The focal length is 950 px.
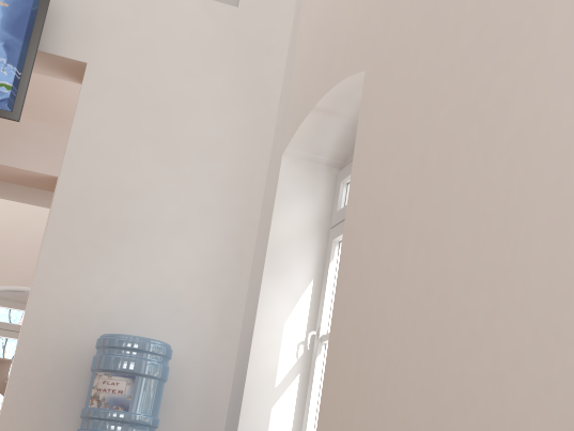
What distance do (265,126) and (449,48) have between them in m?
2.58

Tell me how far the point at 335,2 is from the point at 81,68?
1576 mm

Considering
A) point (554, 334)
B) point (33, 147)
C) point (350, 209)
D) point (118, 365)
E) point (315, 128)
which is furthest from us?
point (33, 147)

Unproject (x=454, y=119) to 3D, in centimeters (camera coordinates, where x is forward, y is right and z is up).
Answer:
(299, 54, 31)

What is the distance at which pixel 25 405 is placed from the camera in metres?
4.95

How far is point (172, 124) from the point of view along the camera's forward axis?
5.50 meters

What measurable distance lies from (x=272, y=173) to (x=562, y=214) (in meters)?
3.34

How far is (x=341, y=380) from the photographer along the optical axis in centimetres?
352

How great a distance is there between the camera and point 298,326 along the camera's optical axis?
16.8 ft

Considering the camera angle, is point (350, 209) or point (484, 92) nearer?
point (484, 92)

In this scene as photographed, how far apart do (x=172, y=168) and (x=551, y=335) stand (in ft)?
11.6

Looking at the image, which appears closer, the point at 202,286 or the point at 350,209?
the point at 350,209

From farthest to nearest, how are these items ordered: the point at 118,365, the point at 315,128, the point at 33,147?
the point at 33,147 > the point at 315,128 > the point at 118,365

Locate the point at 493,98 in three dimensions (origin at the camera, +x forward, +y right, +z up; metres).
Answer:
(2.74, 0.61, 0.34)

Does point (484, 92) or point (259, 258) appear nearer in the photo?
point (484, 92)

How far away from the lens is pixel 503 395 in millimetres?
2317

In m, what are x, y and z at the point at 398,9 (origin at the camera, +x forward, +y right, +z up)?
(3.82, 0.45, 0.84)

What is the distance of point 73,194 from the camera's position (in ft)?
17.2

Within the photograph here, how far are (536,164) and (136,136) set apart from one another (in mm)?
3383

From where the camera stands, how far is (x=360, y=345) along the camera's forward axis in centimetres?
340

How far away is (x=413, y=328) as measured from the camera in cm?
296

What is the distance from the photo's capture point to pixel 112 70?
17.9 ft

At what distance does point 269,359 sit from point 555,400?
3045mm
